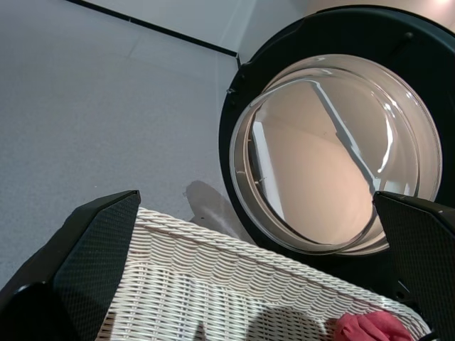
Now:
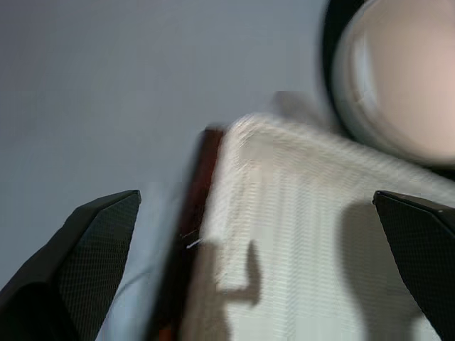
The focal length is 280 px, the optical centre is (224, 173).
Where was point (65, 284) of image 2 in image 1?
on the gripper
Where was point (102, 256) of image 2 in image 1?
on the gripper
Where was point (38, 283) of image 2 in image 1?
on the gripper
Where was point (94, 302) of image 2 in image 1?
on the gripper
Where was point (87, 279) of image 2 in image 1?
on the gripper
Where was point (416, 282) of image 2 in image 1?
on the gripper
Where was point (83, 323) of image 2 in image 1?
on the gripper
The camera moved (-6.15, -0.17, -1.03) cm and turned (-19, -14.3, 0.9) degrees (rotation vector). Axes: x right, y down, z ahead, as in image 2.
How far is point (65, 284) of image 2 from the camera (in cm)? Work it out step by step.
Same point in image 1: it moves with the camera, so can't triangulate
Depth by eye ≈ 6.4 cm
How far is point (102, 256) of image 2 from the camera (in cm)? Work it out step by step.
Same point in image 1: it moves with the camera, so can't triangulate
Depth by eye ≈ 8.2 cm
